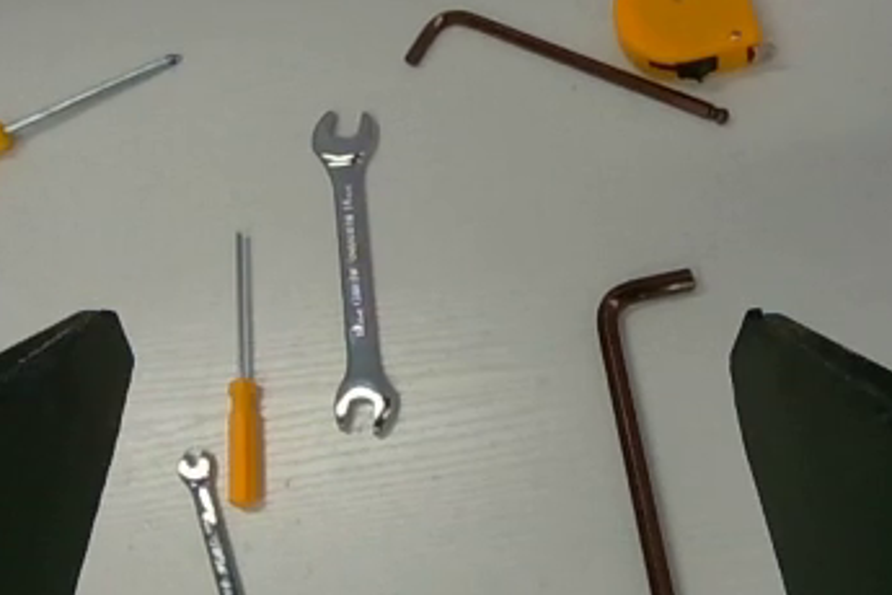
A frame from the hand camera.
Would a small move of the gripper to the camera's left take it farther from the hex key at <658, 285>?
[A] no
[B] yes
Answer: [B] yes
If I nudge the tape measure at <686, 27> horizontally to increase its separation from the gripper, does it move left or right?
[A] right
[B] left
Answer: [A] right
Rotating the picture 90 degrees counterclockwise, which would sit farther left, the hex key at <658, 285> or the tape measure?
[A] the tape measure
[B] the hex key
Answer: [A] the tape measure
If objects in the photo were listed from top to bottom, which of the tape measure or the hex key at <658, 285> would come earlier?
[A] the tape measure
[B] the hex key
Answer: [A] the tape measure
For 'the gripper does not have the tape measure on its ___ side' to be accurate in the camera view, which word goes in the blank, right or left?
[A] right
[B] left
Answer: [B] left
